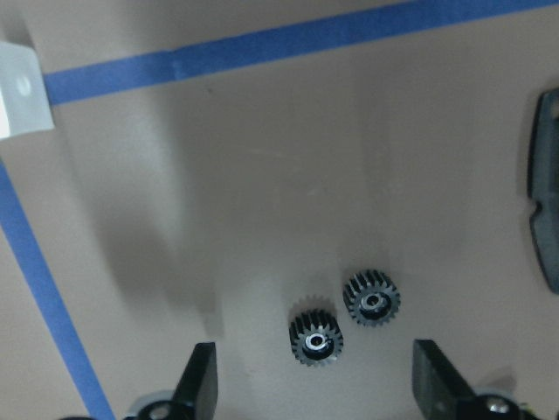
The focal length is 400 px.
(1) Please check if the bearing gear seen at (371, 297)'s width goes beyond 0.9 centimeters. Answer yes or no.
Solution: Yes
